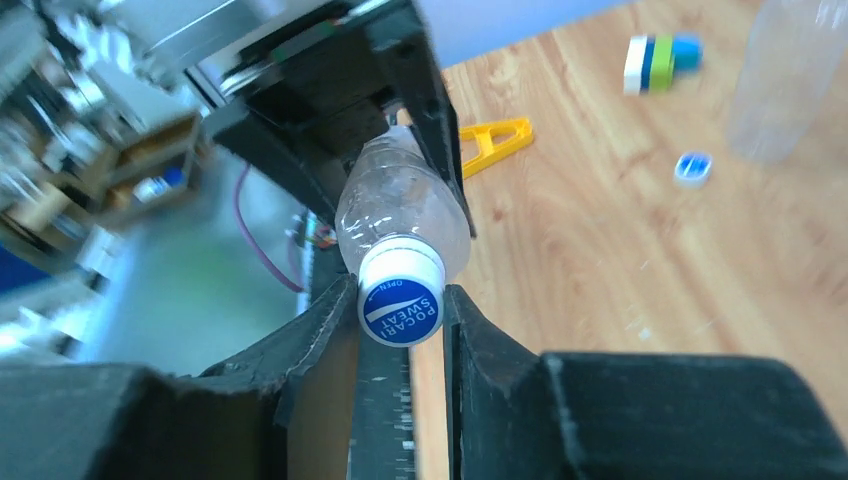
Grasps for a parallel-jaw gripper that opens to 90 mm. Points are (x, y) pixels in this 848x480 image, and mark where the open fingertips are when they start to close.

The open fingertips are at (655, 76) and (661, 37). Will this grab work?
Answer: No

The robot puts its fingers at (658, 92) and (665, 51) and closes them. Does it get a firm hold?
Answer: Yes

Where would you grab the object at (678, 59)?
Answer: [[623, 73], [705, 66]]

